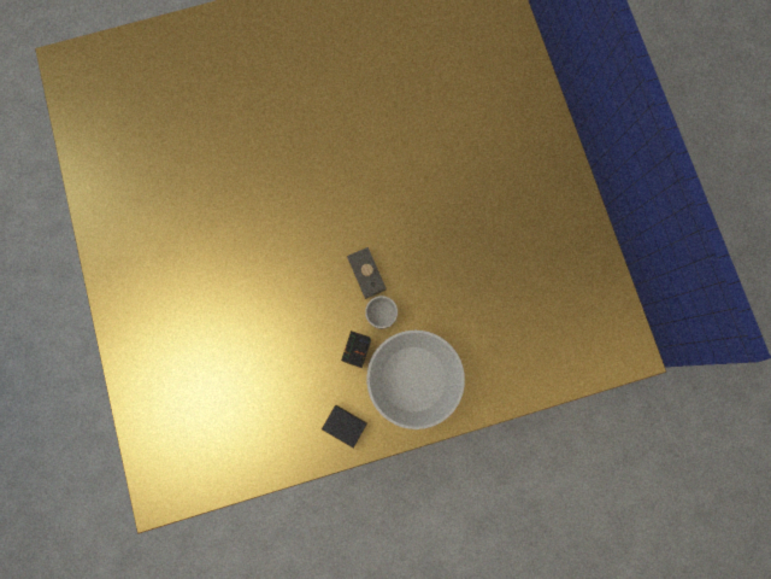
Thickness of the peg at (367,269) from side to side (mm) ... 19
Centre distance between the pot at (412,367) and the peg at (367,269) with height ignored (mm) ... 195
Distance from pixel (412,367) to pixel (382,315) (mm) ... 99
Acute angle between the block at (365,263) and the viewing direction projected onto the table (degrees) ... 23
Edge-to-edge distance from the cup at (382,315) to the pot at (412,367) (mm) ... 25
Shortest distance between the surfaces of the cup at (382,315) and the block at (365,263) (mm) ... 10
